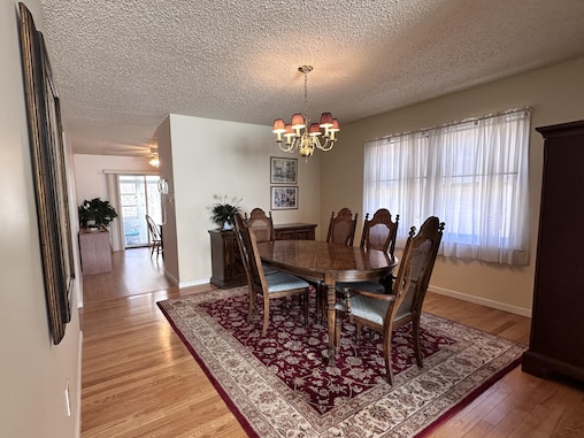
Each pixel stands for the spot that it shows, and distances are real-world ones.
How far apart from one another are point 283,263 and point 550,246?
1.87 m

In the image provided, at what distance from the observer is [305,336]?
273cm

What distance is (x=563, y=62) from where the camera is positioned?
3.01 metres

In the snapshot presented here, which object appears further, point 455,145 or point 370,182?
point 370,182

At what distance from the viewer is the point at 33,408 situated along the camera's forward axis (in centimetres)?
69

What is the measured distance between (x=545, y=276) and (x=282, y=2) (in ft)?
8.26

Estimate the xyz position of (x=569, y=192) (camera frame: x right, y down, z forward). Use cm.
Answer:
(180, -17, 213)

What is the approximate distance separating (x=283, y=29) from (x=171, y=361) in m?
2.61

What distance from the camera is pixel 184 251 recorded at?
421cm

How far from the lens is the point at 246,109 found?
401 centimetres

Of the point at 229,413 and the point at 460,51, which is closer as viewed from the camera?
the point at 229,413

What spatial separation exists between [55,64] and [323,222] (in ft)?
14.3

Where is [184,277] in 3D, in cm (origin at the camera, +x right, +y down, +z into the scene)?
(-157, 85, 422)

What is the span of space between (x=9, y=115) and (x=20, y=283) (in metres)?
0.44

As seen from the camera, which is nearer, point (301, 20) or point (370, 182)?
point (301, 20)

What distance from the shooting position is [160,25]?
1987 millimetres

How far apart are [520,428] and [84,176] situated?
8.25m

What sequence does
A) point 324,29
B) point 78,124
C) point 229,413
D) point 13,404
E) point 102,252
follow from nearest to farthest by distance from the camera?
point 13,404, point 229,413, point 324,29, point 78,124, point 102,252

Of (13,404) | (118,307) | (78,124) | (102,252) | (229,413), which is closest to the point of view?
(13,404)

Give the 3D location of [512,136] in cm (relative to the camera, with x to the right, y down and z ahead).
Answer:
(223, -84, 332)

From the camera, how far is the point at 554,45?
2652mm

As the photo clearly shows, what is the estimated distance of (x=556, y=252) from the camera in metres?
2.18

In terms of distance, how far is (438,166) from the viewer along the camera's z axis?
389 cm
